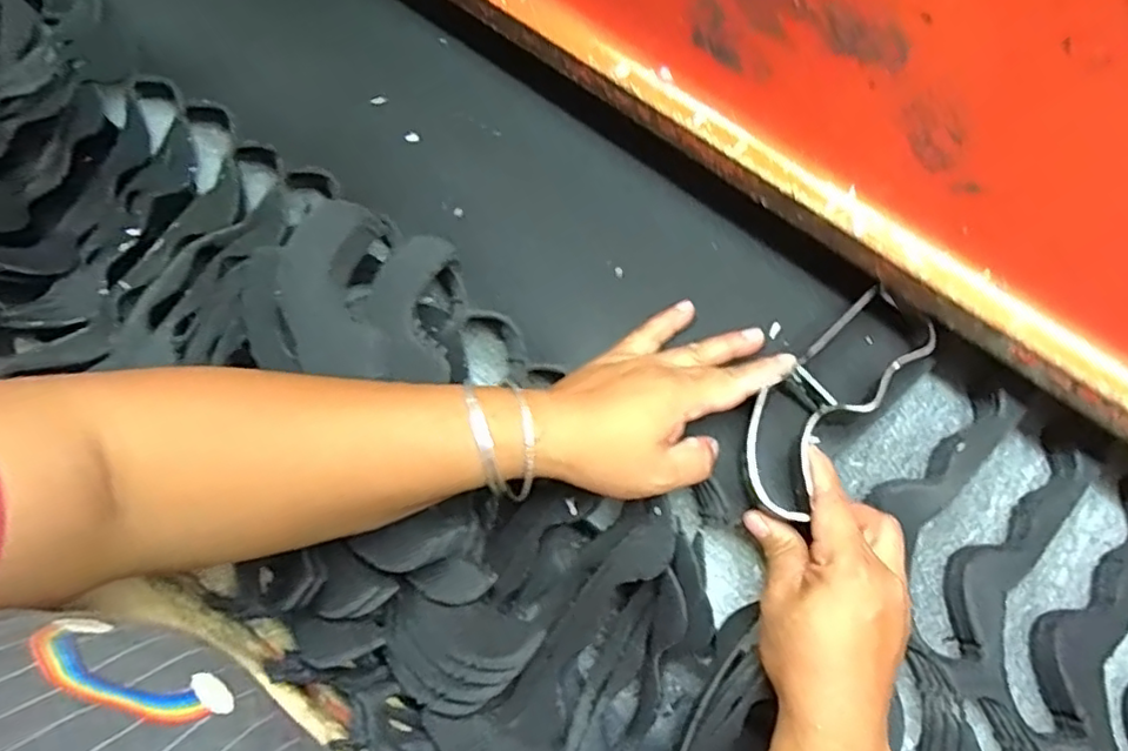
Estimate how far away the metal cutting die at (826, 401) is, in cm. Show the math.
Edges: (903, 301), (756, 504)
Physical size: about 14.9 cm
Apparent size = sqrt((903 - 756)^2 + (504 - 301)^2) = 251 px
Focal length: about 700 px
Distance = focal length * physical size / apparent size = 700 * 14.9 / 251 = 41.6 cm
